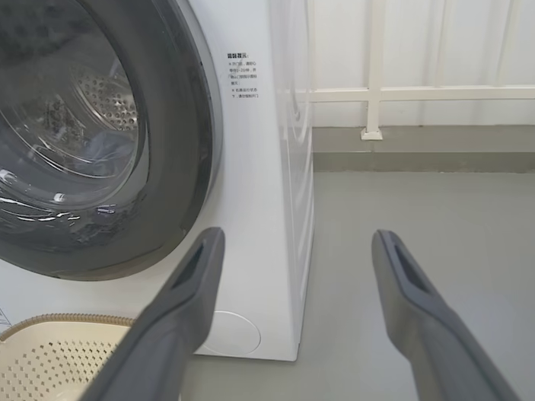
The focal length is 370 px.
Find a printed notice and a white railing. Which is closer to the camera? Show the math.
Printed notice: pixel (241, 73), depth ≈ 38.2 cm
White railing: pixel (525, 92), depth ≈ 113.3 cm
Comparison: 38.2 < 113.3
Closer to the camera: printed notice
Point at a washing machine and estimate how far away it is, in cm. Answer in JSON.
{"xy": [62, 42], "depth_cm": 43.8}
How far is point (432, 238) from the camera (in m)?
0.893
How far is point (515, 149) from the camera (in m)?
1.165
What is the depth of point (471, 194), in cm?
106.6
